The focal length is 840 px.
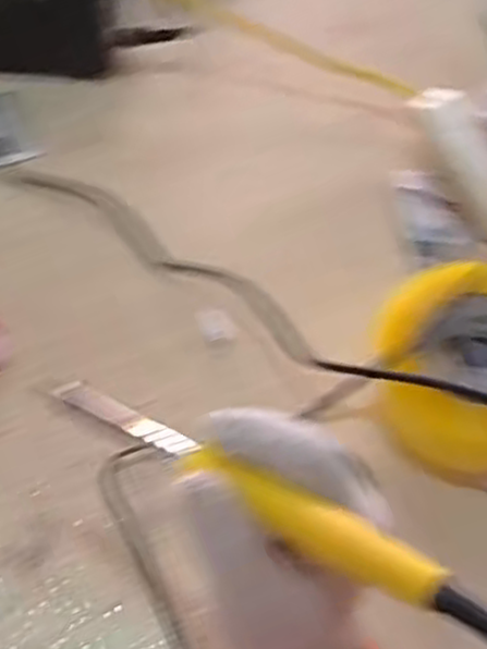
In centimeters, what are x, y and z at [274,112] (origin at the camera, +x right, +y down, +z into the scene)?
(2.3, -16.6, 68.7)

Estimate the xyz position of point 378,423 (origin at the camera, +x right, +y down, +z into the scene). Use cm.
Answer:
(8.4, 6.2, 52.7)

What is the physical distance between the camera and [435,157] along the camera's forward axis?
2.093 feet

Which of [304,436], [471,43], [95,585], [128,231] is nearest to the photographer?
[304,436]

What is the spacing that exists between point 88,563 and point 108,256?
0.257 meters

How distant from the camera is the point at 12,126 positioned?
2.174 ft

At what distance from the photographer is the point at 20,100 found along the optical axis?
2.224 feet

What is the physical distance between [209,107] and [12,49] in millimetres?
165

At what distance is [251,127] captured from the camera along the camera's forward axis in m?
0.682

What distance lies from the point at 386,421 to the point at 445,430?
0.117 feet

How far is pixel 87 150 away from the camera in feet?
2.160

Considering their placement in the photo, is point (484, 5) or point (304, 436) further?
point (484, 5)

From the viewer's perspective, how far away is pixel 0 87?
0.686m

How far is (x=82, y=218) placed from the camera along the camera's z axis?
2.109ft

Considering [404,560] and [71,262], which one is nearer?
[404,560]

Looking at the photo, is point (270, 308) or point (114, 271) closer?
point (270, 308)

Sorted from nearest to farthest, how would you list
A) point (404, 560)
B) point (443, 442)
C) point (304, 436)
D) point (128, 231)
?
1. point (404, 560)
2. point (304, 436)
3. point (443, 442)
4. point (128, 231)

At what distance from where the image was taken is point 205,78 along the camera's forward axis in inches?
27.87

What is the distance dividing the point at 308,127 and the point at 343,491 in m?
0.414

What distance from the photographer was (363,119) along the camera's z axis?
26.52 inches

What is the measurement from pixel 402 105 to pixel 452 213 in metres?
0.097

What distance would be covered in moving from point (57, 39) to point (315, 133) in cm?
22.0

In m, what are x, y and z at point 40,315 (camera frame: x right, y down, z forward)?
(-0.151, -0.007, 0.622)
